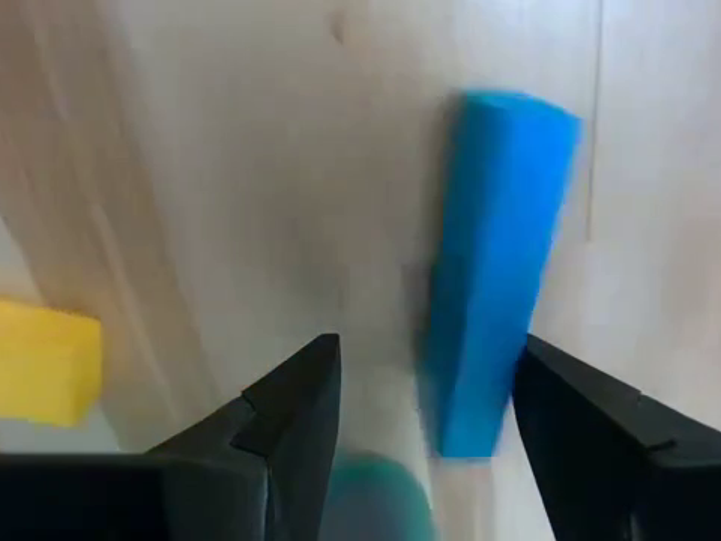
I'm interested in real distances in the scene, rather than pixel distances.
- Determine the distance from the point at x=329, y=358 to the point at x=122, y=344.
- 2.7 inches
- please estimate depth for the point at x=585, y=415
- 2.8 inches
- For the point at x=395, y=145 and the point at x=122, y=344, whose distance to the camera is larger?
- The point at x=122, y=344
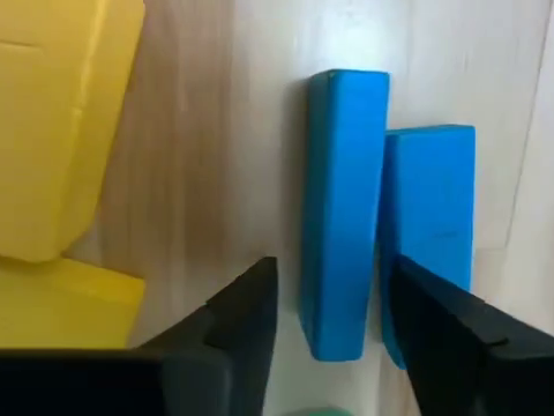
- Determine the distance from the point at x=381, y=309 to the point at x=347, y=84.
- 3.0 inches
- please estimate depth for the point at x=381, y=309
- 4.9 inches
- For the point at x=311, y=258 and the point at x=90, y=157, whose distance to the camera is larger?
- The point at x=311, y=258
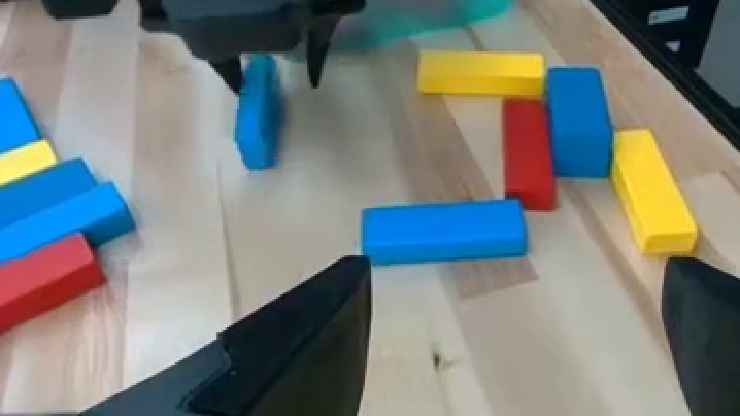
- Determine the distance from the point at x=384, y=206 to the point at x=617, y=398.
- 5.2 inches
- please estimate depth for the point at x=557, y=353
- 10.6 inches
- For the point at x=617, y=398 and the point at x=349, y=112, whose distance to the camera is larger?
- The point at x=349, y=112
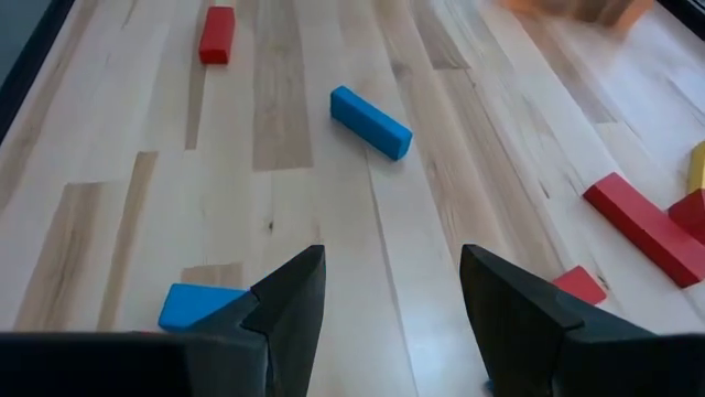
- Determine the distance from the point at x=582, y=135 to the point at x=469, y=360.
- 9.4 inches
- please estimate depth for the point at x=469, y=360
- 8.3 inches
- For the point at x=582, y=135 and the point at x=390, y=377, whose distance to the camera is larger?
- The point at x=582, y=135
